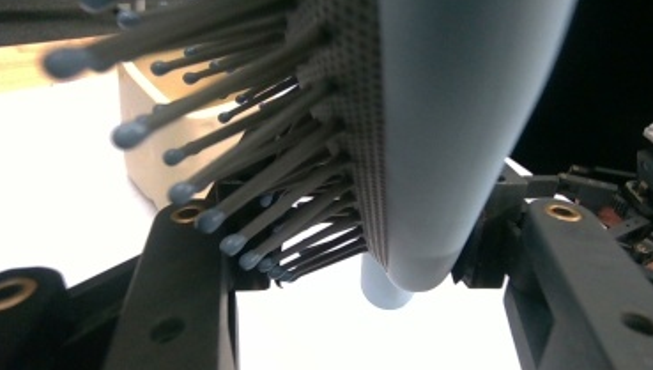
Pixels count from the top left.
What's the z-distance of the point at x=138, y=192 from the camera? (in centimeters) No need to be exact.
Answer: ~30 centimetres
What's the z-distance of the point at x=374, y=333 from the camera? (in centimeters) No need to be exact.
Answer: ~28 centimetres
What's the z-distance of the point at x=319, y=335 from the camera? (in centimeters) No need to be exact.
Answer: ~27 centimetres
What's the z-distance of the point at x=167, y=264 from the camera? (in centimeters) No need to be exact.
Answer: ~7 centimetres
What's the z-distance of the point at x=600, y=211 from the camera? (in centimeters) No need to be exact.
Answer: ~34 centimetres
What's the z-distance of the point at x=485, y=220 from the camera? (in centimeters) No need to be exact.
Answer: ~9 centimetres
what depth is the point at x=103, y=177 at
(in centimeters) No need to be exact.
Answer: ~30 centimetres
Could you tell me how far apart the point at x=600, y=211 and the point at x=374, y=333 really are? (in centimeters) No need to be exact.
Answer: ~24 centimetres
